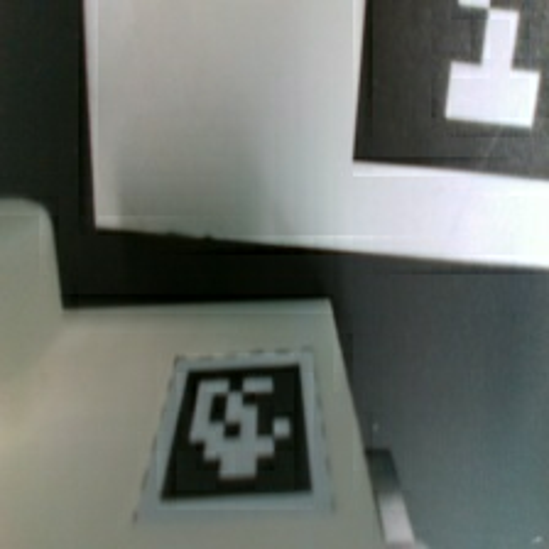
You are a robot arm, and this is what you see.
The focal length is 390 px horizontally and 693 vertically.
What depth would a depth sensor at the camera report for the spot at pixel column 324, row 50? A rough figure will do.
Approx. 76 mm
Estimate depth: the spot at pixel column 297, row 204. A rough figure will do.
Approx. 82 mm
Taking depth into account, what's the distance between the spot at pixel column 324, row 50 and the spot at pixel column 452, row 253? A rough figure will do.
Approx. 37 mm
